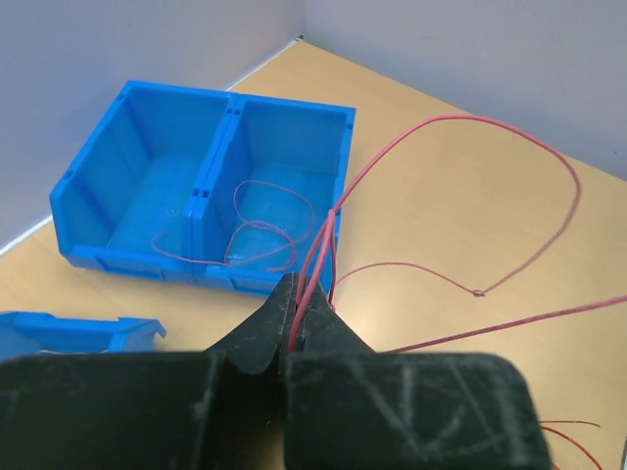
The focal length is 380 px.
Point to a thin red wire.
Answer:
(323, 250)

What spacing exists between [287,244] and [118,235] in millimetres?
221

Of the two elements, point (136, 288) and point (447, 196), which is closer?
point (136, 288)

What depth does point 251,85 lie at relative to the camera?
68.9 centimetres

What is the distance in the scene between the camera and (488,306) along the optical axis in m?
0.469

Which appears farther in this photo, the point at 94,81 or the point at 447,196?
the point at 447,196

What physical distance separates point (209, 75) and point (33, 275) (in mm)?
397

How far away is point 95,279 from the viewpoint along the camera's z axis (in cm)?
46.6

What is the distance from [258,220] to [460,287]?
0.278 meters

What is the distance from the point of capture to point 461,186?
0.578 m

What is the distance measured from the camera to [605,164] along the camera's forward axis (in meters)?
0.623

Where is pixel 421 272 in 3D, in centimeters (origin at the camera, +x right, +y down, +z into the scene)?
(13.5, 4.1, 49.2)

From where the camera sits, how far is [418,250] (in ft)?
1.676

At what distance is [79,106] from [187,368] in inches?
21.95

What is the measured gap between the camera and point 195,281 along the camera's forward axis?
1.424 feet

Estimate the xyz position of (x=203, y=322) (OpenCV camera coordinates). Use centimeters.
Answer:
(-13.1, 9.5, 44.2)

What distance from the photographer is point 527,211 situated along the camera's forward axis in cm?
55.7

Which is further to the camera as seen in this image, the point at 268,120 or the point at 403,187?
the point at 403,187
